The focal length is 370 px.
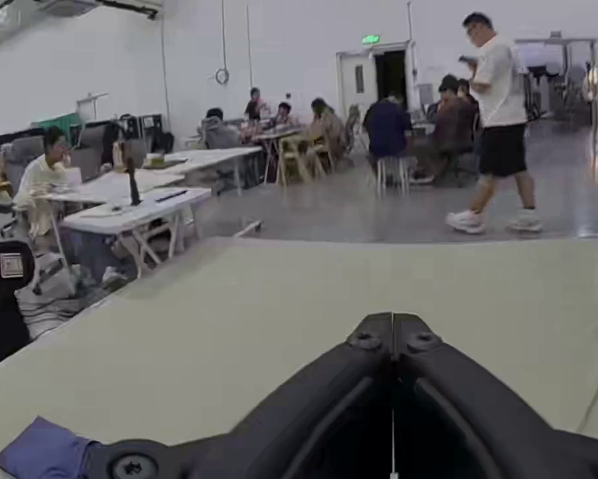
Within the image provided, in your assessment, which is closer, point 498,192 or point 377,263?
point 377,263

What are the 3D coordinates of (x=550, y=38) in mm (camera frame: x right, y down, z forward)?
(4530, -3573, 5036)

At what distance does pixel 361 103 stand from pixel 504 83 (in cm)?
505.3

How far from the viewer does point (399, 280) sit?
1232 mm

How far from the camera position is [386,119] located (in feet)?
12.283

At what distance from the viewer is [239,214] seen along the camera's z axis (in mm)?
4230

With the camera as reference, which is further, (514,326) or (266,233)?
(266,233)

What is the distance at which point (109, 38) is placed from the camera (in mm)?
9018

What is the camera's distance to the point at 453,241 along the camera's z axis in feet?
9.116

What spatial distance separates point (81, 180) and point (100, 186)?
1.043 ft

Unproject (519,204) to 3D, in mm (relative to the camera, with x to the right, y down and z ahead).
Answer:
(2158, -272, 3243)

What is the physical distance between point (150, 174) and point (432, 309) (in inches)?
82.89

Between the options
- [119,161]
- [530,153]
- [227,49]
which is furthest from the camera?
[227,49]

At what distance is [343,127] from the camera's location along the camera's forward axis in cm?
604.3

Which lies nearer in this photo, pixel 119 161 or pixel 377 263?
pixel 377 263

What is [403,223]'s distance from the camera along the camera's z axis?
3.291 metres

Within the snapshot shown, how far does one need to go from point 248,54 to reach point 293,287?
750.3 cm

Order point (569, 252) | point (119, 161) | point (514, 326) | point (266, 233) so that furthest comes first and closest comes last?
1. point (266, 233)
2. point (119, 161)
3. point (569, 252)
4. point (514, 326)

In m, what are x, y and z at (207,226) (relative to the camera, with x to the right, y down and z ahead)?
(-0.966, -0.108, 3.935)

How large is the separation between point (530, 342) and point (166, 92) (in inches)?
379.88

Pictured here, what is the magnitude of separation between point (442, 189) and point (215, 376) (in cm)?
387.5

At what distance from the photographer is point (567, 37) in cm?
488.6

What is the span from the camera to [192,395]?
847mm
